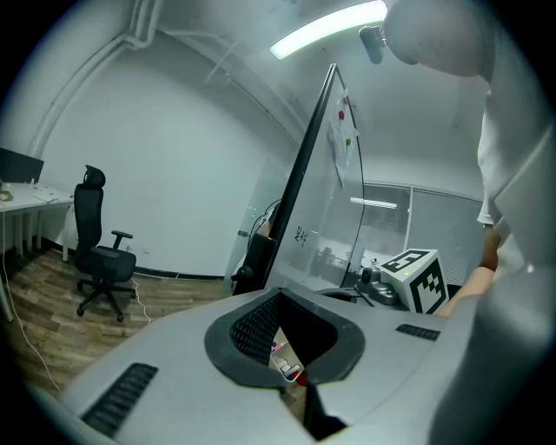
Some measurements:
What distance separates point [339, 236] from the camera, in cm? 50.6 centimetres
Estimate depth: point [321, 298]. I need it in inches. 3.5 inches
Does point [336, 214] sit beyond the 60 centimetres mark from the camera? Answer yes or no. no
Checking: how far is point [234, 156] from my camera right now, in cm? 198.9 centimetres
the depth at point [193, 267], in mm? 1895 millimetres
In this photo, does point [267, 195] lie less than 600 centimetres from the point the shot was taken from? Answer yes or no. yes
